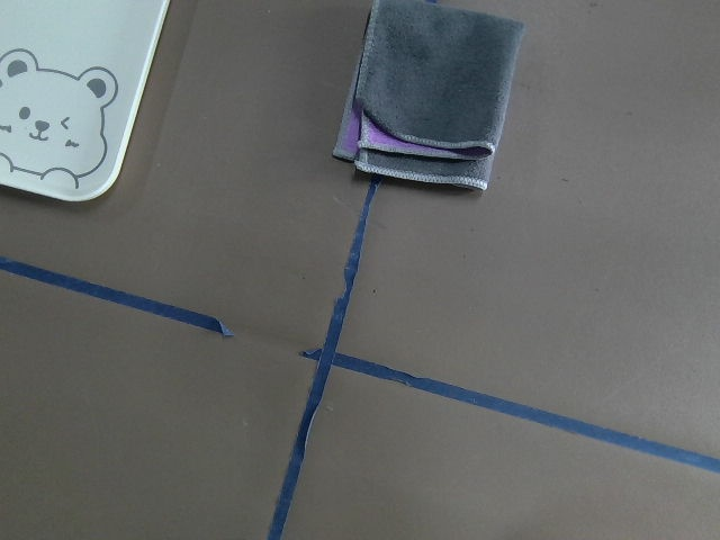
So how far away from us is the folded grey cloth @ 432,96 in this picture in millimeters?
From where the picture was taken, the folded grey cloth @ 432,96 is about 395 millimetres away.
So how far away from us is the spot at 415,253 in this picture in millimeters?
From where the picture was taken, the spot at 415,253 is about 398 millimetres away.
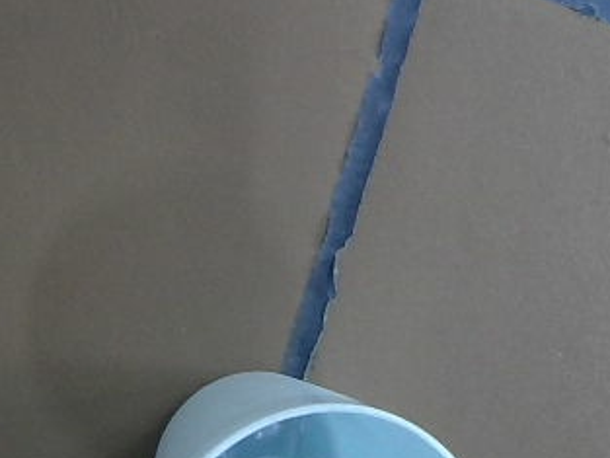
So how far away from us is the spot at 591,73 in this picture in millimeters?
From where the picture was taken, the spot at 591,73 is about 294 millimetres away.
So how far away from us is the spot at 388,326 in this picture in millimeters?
From where the picture was taken, the spot at 388,326 is about 283 millimetres away.
